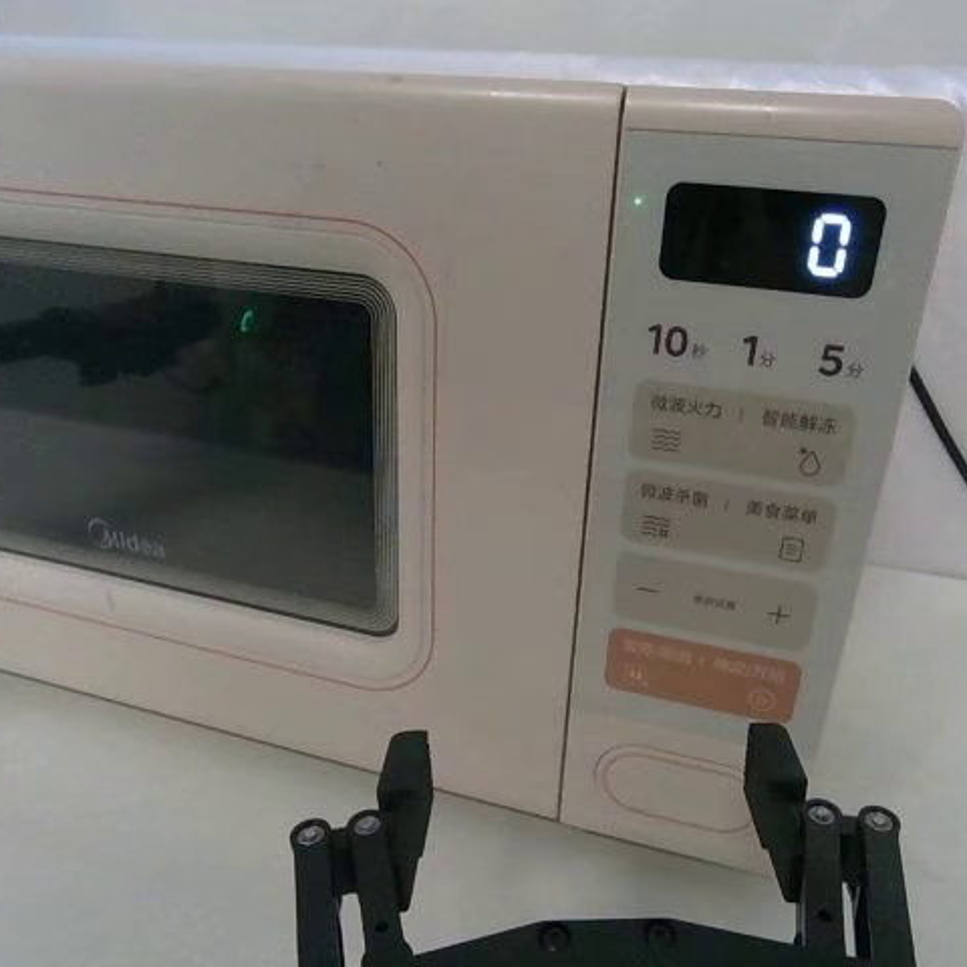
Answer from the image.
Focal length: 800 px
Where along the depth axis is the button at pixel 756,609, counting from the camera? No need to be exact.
about 9 inches

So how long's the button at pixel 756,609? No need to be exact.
about 2 inches

